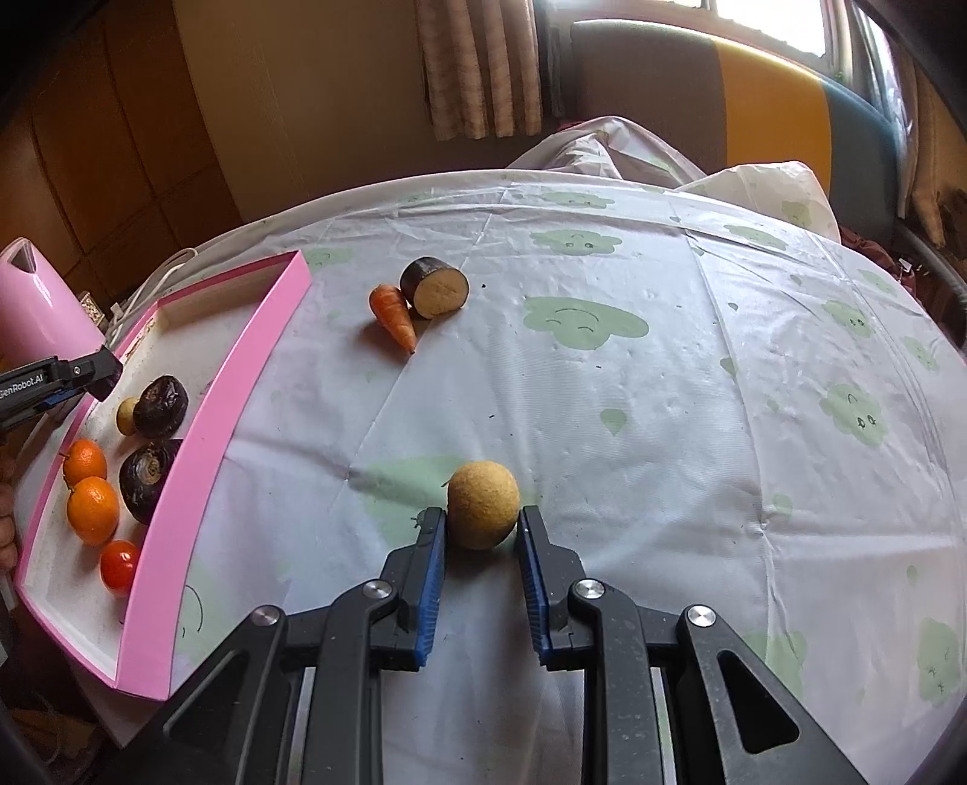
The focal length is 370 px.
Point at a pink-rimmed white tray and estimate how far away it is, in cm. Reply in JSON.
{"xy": [213, 333], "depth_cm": 23.5}
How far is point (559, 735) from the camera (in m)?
0.08
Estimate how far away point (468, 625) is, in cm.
10.4
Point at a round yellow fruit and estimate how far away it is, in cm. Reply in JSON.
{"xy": [481, 489], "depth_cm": 11.0}
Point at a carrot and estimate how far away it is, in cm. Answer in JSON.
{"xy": [387, 304], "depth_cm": 19.5}
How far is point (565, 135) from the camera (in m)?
0.53
